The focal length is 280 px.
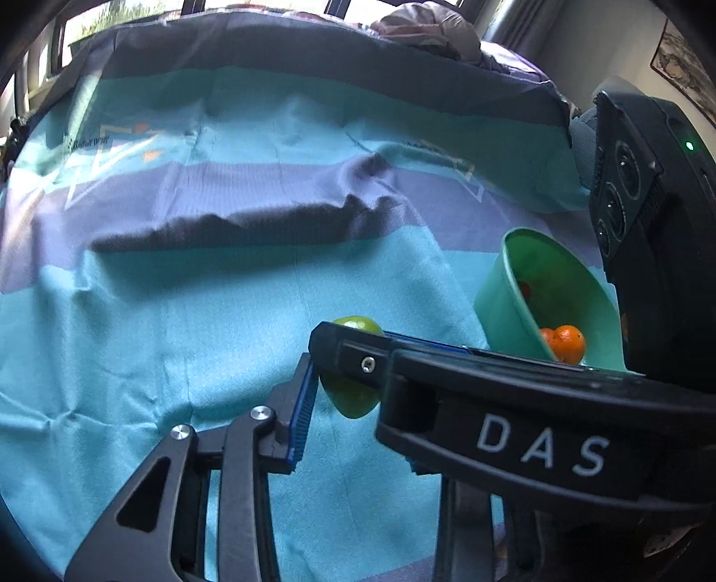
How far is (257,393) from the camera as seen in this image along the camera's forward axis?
15.1cm

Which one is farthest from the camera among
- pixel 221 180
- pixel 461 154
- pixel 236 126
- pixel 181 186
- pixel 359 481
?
pixel 461 154

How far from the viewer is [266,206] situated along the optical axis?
20.6cm

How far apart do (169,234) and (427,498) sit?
0.26 m

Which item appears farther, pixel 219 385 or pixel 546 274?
pixel 546 274

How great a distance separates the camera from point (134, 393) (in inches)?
4.81

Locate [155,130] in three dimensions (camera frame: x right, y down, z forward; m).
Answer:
(-0.309, -0.248, 0.275)

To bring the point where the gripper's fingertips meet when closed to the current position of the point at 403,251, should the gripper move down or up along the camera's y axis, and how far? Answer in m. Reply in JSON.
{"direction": "up", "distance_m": 0.071}

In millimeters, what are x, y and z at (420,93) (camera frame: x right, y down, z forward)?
(133, -430, 468)

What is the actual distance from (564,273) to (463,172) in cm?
28.8

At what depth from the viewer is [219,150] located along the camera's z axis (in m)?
0.28

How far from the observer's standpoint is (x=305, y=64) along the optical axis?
366 mm

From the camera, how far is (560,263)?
254mm

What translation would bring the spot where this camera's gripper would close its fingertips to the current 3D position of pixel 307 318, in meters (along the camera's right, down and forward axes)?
(-0.037, -0.017, 0.066)

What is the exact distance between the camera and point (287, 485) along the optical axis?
0.12m

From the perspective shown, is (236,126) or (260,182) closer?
(260,182)

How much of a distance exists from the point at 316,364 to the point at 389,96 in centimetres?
56.5

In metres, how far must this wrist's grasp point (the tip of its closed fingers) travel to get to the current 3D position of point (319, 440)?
0.06

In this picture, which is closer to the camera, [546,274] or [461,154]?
[546,274]

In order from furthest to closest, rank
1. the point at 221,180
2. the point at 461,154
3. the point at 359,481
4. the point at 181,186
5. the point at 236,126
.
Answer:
the point at 461,154
the point at 236,126
the point at 221,180
the point at 181,186
the point at 359,481

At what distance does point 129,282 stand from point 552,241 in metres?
0.40

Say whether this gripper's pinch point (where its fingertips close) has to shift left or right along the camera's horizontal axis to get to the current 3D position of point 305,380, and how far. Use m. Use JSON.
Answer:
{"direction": "left", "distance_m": 0.019}

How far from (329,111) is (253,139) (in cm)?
16.7

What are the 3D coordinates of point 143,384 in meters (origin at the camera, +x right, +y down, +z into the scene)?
(-0.138, 0.059, 0.128)

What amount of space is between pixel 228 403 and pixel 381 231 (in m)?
0.19

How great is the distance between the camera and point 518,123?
0.50 metres

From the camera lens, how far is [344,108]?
1.380 feet
